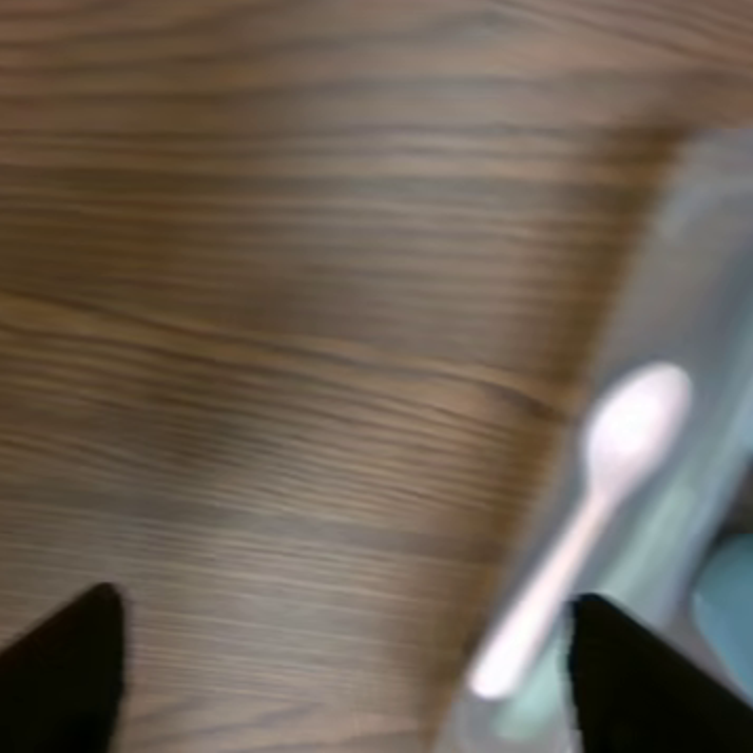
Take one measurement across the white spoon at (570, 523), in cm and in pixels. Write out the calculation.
Real span ≈ 15.9 cm
Endpoints: (468, 686), (670, 365)
Span in pixels = √((670 − 468)² + (686 − 365)²) = 379 px
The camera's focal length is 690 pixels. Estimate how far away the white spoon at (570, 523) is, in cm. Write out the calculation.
Depth = focal length × real span / span in pixels = 690 × 15.9 / 379 = 28.9 cm
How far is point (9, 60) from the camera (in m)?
0.212
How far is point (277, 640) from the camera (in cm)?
28.6
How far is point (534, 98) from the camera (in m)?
0.232
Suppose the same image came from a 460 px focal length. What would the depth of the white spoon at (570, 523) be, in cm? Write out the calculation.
Depth = focal length × real span / span in pixels = 460 × 15.9 / 379 = 19.3 cm
